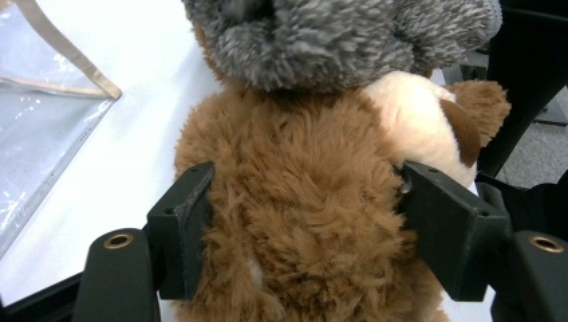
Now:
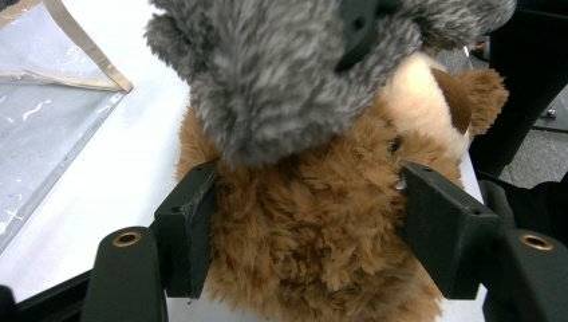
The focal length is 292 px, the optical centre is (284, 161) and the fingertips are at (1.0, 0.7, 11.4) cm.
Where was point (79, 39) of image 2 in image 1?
[62, 48]
